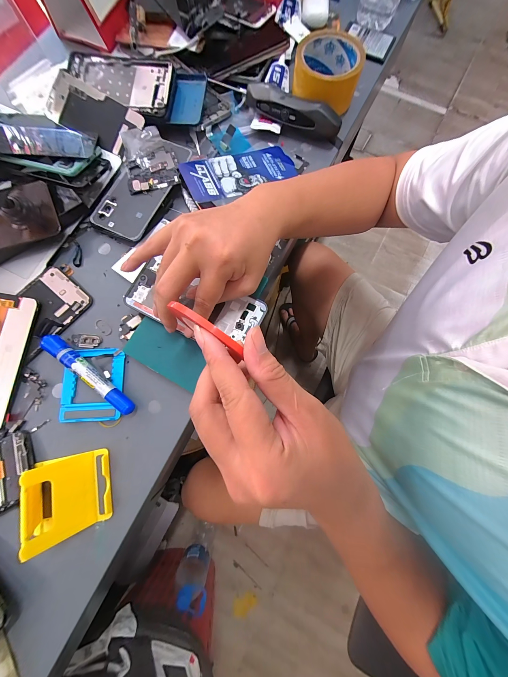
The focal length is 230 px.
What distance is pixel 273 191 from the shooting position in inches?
9.88

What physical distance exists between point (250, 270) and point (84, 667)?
2.842 ft

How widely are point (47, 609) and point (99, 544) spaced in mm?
72

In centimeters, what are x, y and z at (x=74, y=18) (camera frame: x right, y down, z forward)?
(-28.9, -51.5, 37.2)

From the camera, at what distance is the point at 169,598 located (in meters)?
0.62

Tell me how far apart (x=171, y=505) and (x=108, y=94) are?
3.486 ft

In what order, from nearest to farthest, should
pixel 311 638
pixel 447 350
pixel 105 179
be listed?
pixel 447 350 → pixel 105 179 → pixel 311 638

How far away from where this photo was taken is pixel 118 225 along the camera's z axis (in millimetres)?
305

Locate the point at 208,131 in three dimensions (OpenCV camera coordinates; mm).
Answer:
(-69, -313, 350)

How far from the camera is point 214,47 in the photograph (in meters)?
0.39

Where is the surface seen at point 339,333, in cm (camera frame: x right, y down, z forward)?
(20.2, -1.1, 54.8)

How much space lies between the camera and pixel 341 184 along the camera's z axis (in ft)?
0.89

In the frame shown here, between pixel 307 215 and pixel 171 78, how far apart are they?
0.29 m

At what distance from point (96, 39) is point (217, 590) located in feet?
4.97

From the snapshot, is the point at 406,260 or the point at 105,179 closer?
the point at 105,179

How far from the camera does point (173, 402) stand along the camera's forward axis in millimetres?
275

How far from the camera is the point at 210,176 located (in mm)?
314

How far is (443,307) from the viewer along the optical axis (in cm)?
23.9

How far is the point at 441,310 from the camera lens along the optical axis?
0.24m

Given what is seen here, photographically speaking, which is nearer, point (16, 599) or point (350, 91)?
point (16, 599)

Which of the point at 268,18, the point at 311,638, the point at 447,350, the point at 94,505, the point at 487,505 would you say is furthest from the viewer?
the point at 311,638

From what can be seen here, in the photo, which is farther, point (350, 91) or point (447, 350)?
point (350, 91)

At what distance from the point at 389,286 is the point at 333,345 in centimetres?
72.9
